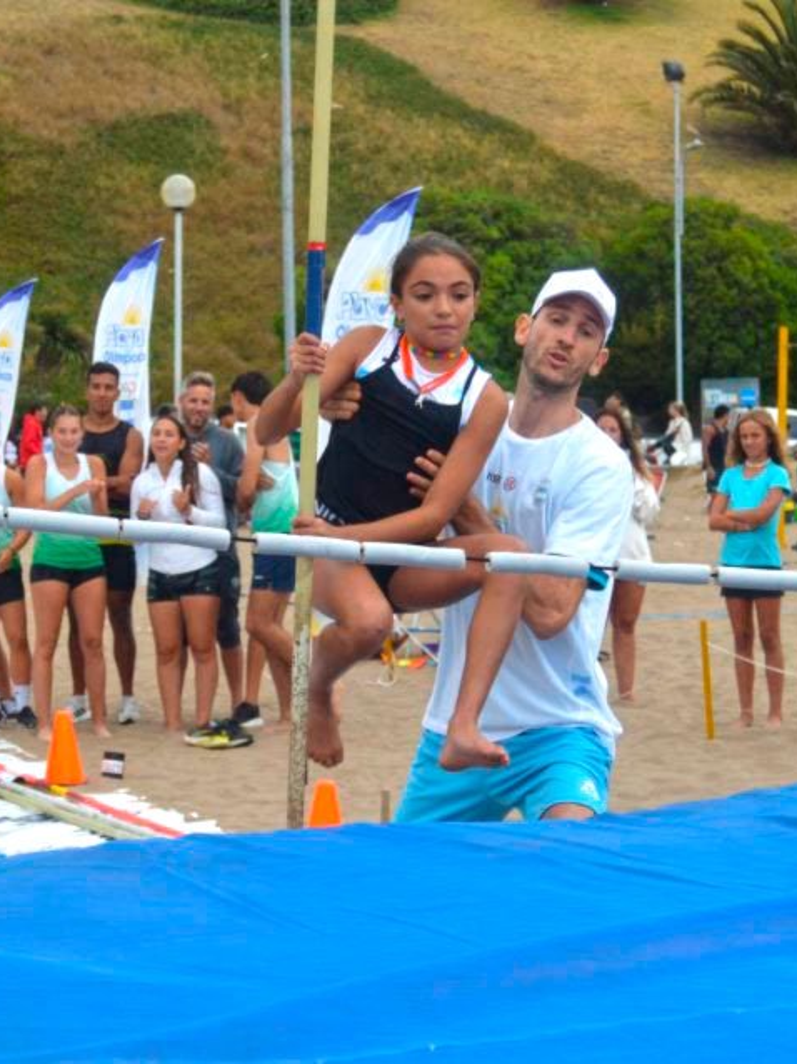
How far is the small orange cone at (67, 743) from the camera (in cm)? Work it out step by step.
Edges: (56, 710), (73, 787)
Actual span: about 37.1 cm
Apparent span = sqrt((73 - 56)^2 + (787 - 710)^2) = 79 px
Focal length: about 2020 px
Distance from the camera = focal length * actual span / apparent span = 2020 * 37.1 / 79 = 948.6 cm
